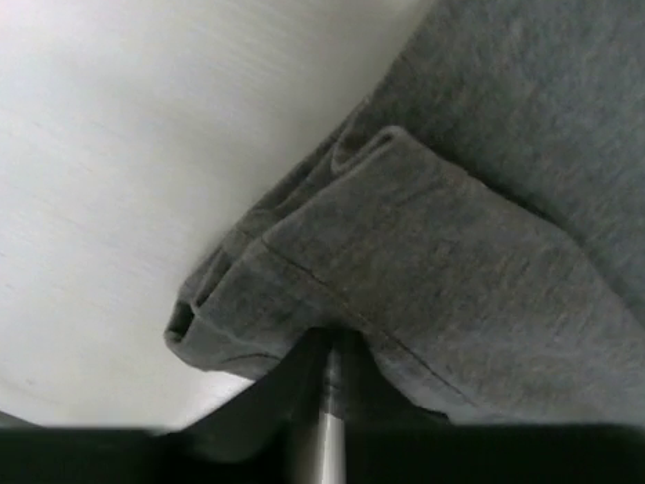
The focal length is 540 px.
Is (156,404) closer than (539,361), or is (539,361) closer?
(539,361)

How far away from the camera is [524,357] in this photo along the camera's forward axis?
159 millimetres

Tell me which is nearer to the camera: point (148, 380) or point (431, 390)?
point (431, 390)

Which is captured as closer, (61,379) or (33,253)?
(33,253)

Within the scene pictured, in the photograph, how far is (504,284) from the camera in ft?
0.483

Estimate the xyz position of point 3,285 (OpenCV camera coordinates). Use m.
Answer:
(-0.132, 0.018, 0.231)

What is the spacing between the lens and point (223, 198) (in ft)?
0.576

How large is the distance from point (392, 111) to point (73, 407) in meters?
0.247

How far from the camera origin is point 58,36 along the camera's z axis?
0.497 feet

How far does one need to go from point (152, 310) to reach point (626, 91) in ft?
0.592

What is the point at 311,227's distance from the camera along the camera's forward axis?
0.144m

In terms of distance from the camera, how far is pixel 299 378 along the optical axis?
10.4 centimetres

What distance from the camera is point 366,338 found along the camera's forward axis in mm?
161

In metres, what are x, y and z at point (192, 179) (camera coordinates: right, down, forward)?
(-0.040, -0.019, 0.173)

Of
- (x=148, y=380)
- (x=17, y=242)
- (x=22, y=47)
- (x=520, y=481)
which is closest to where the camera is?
(x=520, y=481)

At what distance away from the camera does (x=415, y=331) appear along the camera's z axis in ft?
0.518

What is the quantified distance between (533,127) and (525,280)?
4.1 centimetres

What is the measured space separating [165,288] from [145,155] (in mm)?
59

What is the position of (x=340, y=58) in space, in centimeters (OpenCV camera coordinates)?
(0.5, -4.6, 13.9)

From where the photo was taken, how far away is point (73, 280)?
21.8 centimetres

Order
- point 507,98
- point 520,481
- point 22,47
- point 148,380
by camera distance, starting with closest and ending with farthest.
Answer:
1. point 520,481
2. point 507,98
3. point 22,47
4. point 148,380

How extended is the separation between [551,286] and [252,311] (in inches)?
3.38

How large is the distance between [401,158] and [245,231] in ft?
0.166
